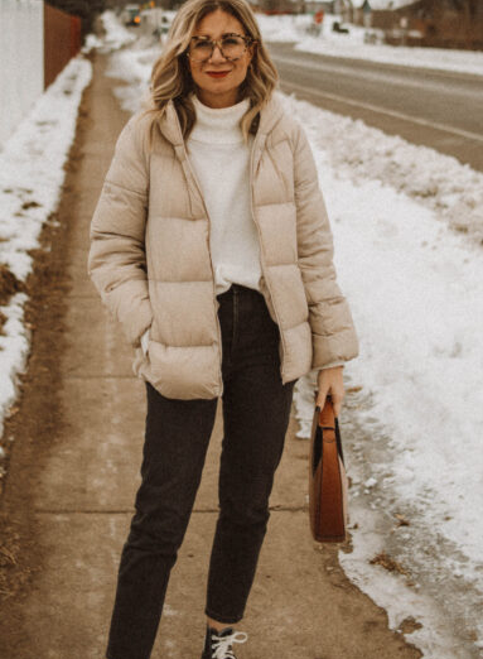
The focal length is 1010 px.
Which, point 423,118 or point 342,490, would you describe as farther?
point 423,118

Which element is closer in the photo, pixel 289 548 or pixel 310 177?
pixel 310 177

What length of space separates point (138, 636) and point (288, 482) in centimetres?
173

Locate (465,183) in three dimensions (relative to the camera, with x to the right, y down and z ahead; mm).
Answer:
(1934, -1256, 8788)

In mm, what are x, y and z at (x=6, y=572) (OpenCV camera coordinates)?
(-789, 816, 3386)

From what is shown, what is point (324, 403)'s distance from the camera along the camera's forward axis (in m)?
2.63

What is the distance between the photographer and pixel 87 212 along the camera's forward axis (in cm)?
916

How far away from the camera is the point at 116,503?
3951 millimetres

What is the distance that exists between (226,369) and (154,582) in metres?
0.56

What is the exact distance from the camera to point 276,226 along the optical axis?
243cm

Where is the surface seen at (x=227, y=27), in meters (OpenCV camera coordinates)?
(-0.03, -0.71, 2.39)

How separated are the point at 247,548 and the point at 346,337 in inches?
25.2

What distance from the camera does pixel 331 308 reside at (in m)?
2.57

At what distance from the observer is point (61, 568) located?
345cm

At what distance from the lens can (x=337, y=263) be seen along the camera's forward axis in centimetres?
673

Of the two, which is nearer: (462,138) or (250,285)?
(250,285)

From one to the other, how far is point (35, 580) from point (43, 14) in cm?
1951

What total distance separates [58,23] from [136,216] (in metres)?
26.0

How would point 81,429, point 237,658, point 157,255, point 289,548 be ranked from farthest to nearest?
point 81,429 → point 289,548 → point 237,658 → point 157,255

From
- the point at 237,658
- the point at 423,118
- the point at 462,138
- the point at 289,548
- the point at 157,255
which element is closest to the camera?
the point at 157,255

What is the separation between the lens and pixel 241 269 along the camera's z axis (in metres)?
2.46

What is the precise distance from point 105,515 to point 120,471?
1.35 feet

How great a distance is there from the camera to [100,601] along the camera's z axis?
129 inches
